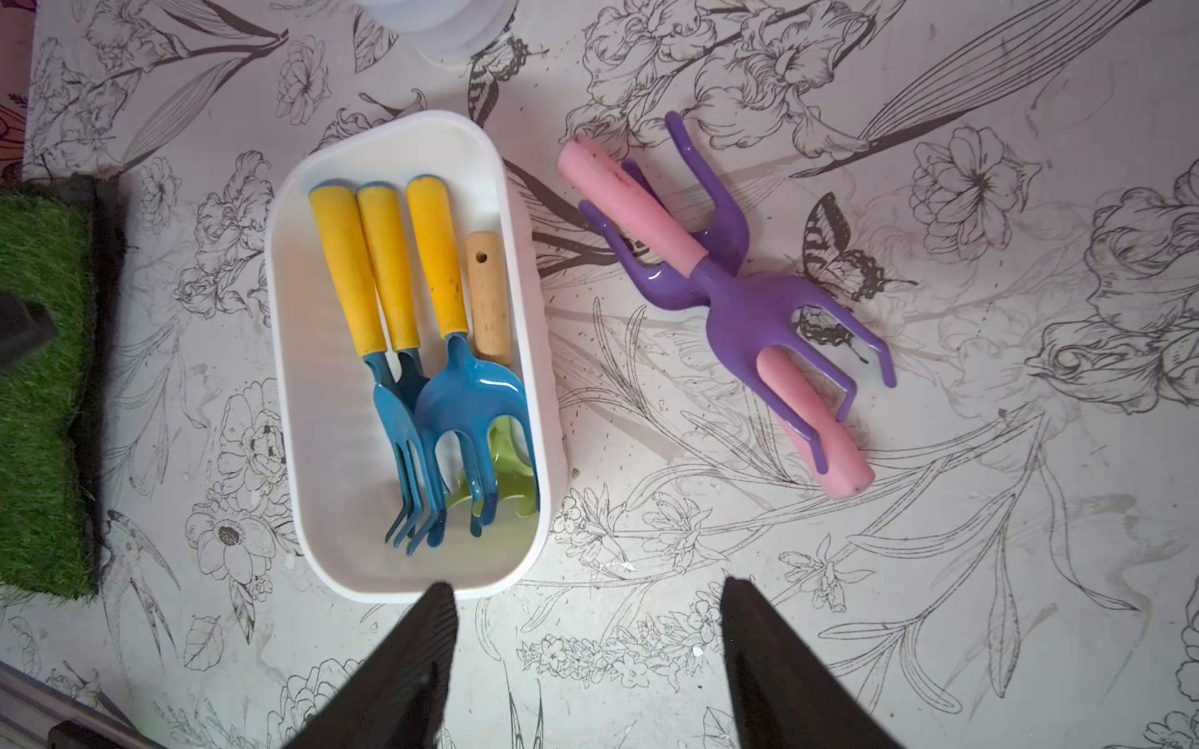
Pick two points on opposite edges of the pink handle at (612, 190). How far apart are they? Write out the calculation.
True size: about 9.7 cm
Edge pixels: (564, 146), (695, 266)
Size in the image = sqrt((695 - 564)^2 + (266 - 146)^2) = 178 px
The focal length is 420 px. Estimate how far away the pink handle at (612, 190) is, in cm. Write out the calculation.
Depth = focal length * true size / size in the image = 420 * 9.7 / 178 = 22.9 cm
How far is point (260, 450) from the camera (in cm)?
34.1
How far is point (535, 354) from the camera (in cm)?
22.1
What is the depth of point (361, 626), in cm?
31.4
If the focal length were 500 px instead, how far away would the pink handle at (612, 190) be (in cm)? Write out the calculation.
Depth = focal length * true size / size in the image = 500 * 9.7 / 178 = 27.2 cm
